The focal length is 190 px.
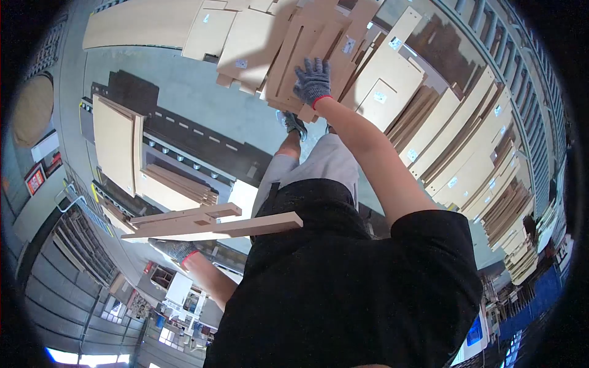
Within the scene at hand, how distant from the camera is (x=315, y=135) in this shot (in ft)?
4.656

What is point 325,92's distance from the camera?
0.501 metres

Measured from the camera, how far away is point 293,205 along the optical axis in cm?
45.4

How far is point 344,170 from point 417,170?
0.468m

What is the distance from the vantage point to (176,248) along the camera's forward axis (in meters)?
0.427

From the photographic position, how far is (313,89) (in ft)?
1.628

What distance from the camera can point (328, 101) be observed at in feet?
1.505

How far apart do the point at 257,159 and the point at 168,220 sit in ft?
3.739

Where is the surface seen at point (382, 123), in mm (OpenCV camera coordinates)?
(441, -324, 783)

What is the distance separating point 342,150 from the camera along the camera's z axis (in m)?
0.594

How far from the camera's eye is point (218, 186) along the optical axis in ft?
4.436

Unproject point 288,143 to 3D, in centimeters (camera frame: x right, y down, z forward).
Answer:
(-1.3, -27.6, 108.6)

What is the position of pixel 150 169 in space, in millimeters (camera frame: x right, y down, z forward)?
(-1172, -182, 1252)

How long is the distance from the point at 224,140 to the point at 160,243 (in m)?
1.183

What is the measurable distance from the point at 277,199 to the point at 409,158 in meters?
0.631

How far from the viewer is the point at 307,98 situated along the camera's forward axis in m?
0.522
